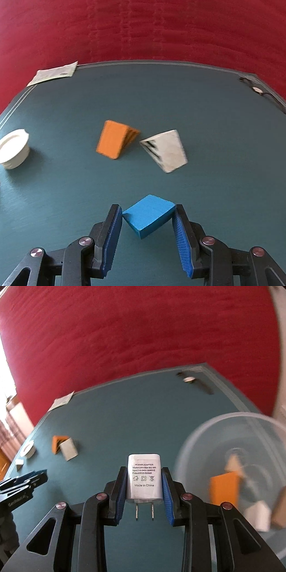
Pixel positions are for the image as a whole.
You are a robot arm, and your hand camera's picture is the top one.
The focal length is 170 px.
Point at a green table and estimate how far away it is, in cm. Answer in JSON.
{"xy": [230, 150], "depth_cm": 21.1}
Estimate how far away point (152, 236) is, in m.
0.14
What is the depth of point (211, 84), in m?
0.35
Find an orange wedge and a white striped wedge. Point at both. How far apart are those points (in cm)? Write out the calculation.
Orange wedge: pixel (113, 139), depth ≈ 19.1 cm
White striped wedge: pixel (168, 150), depth ≈ 18.2 cm
Gap in the image plane ≈ 6.4 cm
Depth gap = 19.1 - 18.2 = 0.9 cm
Total distance = sqrt(gap in the image plane^2 + depth gap^2) = sqrt(6.4^2 + 0.9^2) = 6.5 cm
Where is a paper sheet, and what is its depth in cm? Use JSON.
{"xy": [53, 73], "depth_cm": 38.0}
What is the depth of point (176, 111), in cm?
26.5
